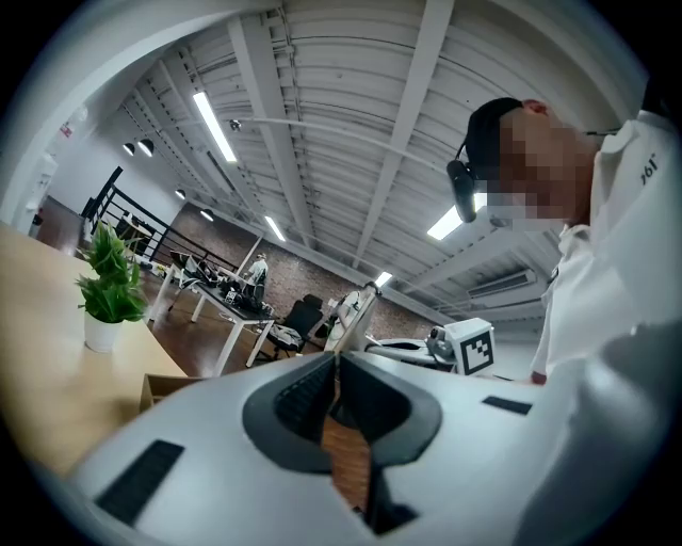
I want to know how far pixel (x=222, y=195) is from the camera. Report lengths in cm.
Approximately 414.2 centimeters.
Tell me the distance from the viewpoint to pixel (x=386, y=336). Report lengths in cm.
Approximately 437.7 centimeters.
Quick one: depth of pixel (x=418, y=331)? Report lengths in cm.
It's 441.3 centimeters away.
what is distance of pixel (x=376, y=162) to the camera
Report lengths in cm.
The depth is 172.3 centimeters.
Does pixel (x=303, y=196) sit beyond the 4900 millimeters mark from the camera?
Nope
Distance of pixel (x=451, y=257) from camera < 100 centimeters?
Nope
